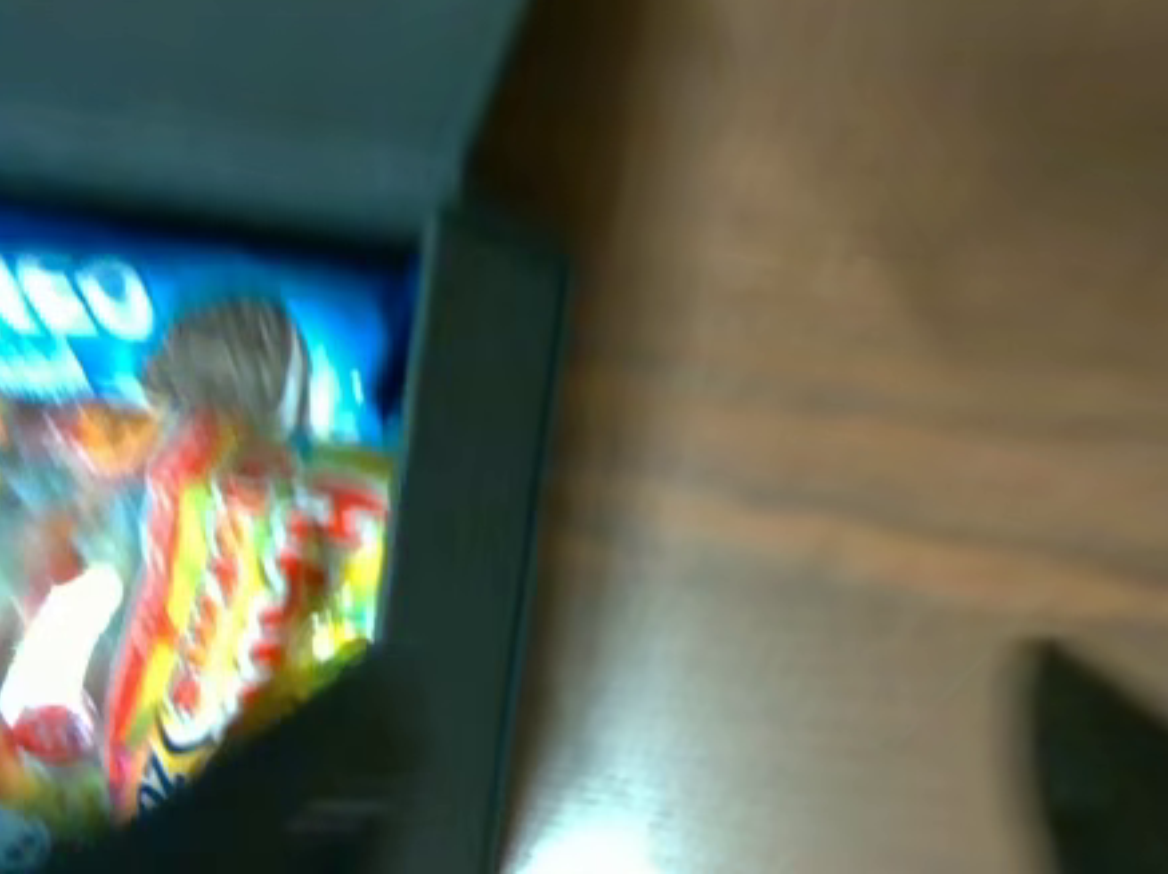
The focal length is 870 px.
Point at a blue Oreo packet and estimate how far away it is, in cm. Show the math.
Location: (62, 308)
Opposite edges: (108, 400), (135, 229)
Size in pixels = √((135 − 108)² + (400 − 229)²) = 173 px
Actual size ≈ 4.1 cm
Distance = focal length × actual size / size in pixels = 870 × 4.1 / 173 = 20.6 cm
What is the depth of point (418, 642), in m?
0.163
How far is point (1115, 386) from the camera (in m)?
0.211
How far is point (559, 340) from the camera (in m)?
0.223
